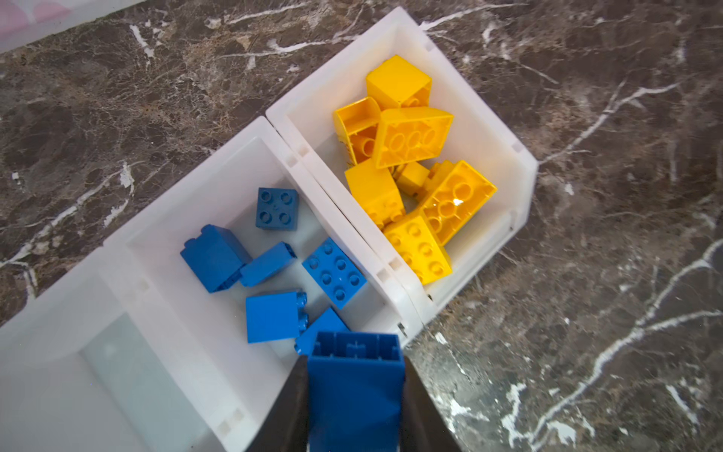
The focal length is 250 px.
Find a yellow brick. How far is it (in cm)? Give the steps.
Pixel: (410, 234)
Opposite edges: (401, 219), (437, 279)
Size in the image = sqrt((437 - 401)**2 + (279 - 219)**2) = 70 px
Real size ~ 4.9 cm
Distance = focal length * real size / size in the image = 250 * 4.9 / 70 = 17.5 cm
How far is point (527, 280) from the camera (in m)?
0.24
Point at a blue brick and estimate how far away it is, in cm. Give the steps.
Pixel: (330, 267)
Opposite edges: (315, 250), (353, 295)
Size in the image = sqrt((353 - 315)**2 + (295 - 250)**2) = 59 px
Real size ~ 4.7 cm
Distance = focal length * real size / size in the image = 250 * 4.7 / 59 = 19.9 cm
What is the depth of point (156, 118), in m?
0.24
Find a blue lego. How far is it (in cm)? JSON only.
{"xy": [214, 255], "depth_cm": 19.4}
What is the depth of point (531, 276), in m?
0.24
